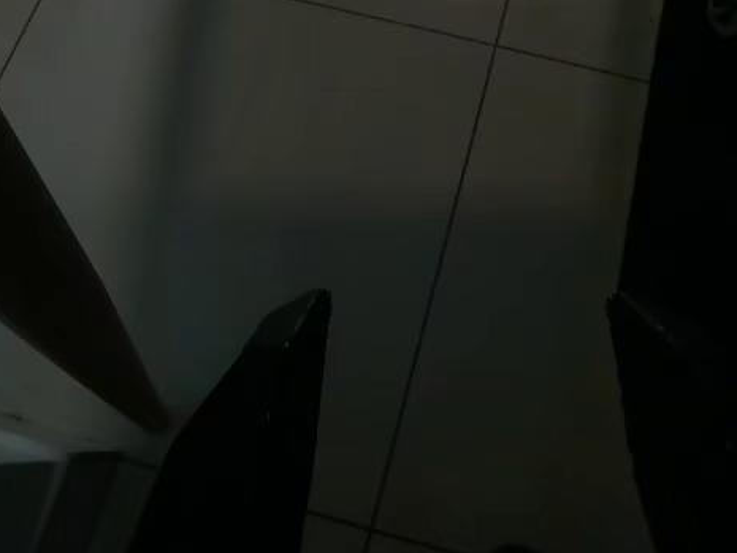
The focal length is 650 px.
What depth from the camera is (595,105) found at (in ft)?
2.69

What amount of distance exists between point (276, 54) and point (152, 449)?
51.2 cm

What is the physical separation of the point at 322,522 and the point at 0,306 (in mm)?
473

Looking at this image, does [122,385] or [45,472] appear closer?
[122,385]

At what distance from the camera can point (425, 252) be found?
78.3cm

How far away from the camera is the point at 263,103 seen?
847mm

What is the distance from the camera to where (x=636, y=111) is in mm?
813

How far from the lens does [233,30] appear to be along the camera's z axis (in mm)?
873

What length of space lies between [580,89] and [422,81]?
211mm

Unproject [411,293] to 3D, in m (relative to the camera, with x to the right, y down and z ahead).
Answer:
(0.052, 0.020, 0.769)

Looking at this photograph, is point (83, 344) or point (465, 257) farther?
point (465, 257)

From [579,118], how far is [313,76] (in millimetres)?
354

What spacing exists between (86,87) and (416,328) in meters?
0.53

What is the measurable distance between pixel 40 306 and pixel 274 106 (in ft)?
1.84

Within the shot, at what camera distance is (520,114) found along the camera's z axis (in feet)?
2.70

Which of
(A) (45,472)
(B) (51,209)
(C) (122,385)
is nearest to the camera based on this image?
(B) (51,209)

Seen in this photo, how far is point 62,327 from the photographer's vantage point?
0.37 metres

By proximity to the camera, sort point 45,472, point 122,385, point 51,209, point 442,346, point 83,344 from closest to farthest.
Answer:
point 51,209
point 83,344
point 122,385
point 45,472
point 442,346

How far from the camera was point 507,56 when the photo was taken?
33.22 inches

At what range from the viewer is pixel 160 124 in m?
0.85

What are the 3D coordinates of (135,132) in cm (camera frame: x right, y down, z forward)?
(-29.6, -18.5, 84.7)

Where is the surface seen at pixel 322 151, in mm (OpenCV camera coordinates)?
(-57, -160, 827)

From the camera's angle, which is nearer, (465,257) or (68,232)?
(68,232)
